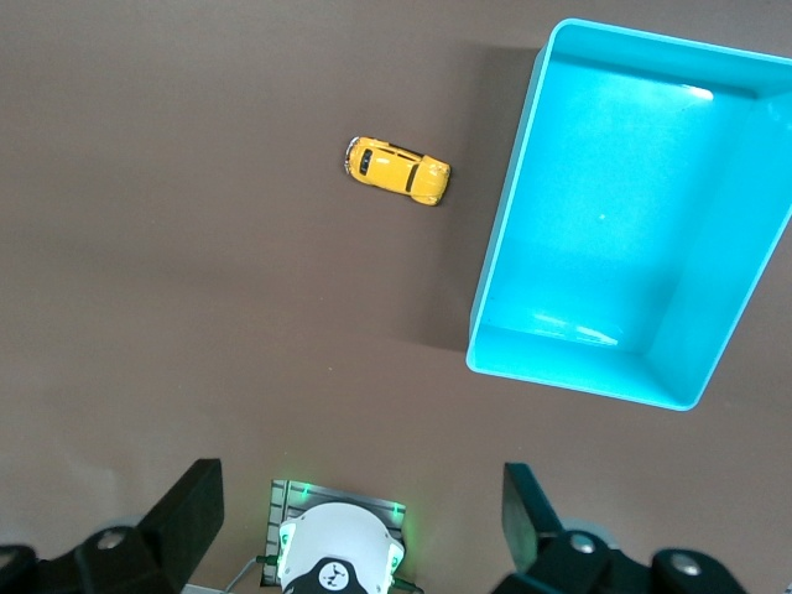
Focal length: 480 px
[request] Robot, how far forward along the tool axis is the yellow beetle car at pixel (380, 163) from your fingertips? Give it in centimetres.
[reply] 34.8 centimetres.
